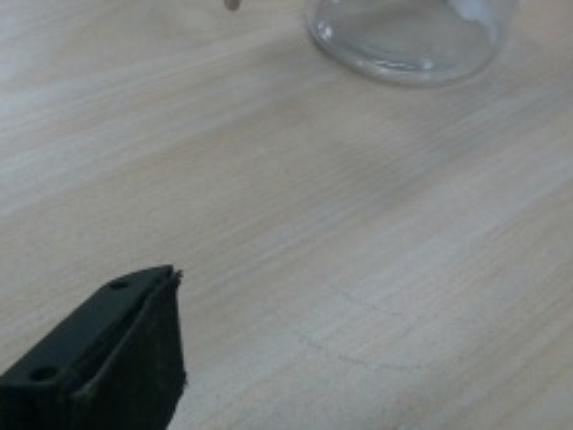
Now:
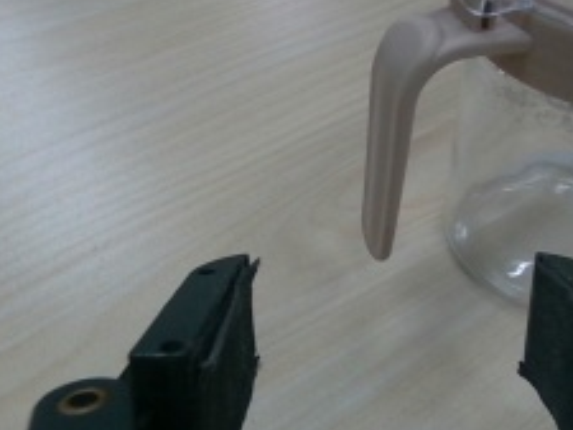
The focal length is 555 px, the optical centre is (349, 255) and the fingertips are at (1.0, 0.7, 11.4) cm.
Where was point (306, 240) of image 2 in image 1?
[179, 16]
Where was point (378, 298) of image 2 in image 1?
[237, 61]
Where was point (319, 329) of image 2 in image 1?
[179, 80]
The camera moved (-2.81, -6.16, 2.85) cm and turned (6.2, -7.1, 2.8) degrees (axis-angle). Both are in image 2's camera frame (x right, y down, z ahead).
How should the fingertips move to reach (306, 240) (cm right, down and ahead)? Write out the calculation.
In image 1: (179, 16)
Lens distortion: small
Corrected for the turn = (179, 16) rotated by (-6.2, 7.1, -2.8) degrees = (248, 96)
Parallax in y = 96 - 240 = -144 px
Pixels from centre = 96 - 255 = -159 px
Depth = (focal length × move down - pixels from centre × move ahead) / parallax = (555 × (-6.16) - (-159) × 2.85) / (-144) = (-3418.8 - (-453.15)) / (-144) = -2965.65 / (-144) = 20.6 cm
Right of the camera = (x - centre x) × depth / focal length = (306 - 349) × 20.6 / 555 = -1.6 cm
Down from the camera = (y - centre y) × depth / focal length = (240 - 255) × 20.6 / 555 = -0.6 cm
Offset = (right, down, depth) - fingertips = (-1.6, -0.6, 20.6) - (1.0, 0.7, 11.4) = (-2.6, -1.3, 9.2) cm
Between the fingers? no
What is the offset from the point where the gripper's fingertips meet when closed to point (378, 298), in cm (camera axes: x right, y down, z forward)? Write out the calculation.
In image 1: (237, 61)
Lens distortion: small
Corrected for the turn = (237, 61) rotated by (-6.2, 7.1, -2.8) degrees = (302, 133)
Parallax in y = 133 - 298 = -165 px
Pixels from centre = 133 - 255 = -122 px
Depth = (focal length × move down - pixels from centre × move ahead) / parallax = (555 × (-6.16) - (-122) × 2.85) / (-165) = (-3418.8 - (-347.7)) / (-165) = -3071.1 / (-165) = 18.6 cm
Right of the camera = (x - centre x) × depth / focal length = (378 - 349) × 18.6 / 555 = 1.0 cm
Down from the camera = (y - centre y) × depth / focal length = (298 - 255) × 18.6 / 555 = 1.4 cm
Offset = (right, down, depth) - fingertips = (1.0, 1.4, 18.6) - (1.0, 0.7, 11.4) = (0.0, 0.7, 7.2) cm
Between the fingers? no
